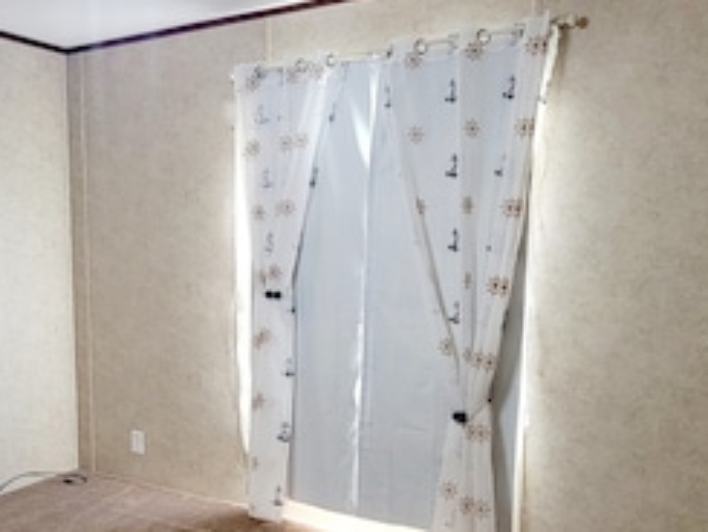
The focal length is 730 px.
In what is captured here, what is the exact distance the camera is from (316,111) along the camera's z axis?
3296 mm

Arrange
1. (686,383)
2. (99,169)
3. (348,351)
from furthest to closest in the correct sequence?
(99,169)
(348,351)
(686,383)

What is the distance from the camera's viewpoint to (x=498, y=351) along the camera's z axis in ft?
9.57

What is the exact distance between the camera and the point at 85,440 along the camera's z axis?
400cm

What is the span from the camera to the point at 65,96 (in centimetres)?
395

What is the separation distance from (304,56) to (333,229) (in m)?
0.79

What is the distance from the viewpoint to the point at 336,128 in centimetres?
326

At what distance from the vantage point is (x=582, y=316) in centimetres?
286

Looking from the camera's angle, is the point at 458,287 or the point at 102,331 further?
the point at 102,331

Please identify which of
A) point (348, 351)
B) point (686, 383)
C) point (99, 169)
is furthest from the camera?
point (99, 169)

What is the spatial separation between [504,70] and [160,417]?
237cm

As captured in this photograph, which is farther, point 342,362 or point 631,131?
point 342,362

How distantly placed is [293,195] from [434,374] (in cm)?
101

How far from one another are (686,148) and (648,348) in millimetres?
699

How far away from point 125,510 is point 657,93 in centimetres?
293

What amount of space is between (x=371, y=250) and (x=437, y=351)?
0.52 metres

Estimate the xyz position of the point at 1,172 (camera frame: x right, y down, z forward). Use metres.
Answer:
(-1.82, -0.48, 3.59)

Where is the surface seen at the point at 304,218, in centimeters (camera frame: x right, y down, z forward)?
(-24, -21, 333)

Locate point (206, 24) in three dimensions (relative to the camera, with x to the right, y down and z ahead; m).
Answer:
(-0.74, -1.16, 3.58)

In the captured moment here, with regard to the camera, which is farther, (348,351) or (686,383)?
(348,351)

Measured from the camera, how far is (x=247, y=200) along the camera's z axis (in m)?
3.49

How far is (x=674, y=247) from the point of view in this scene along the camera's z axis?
2716mm

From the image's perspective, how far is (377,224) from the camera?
3197 mm
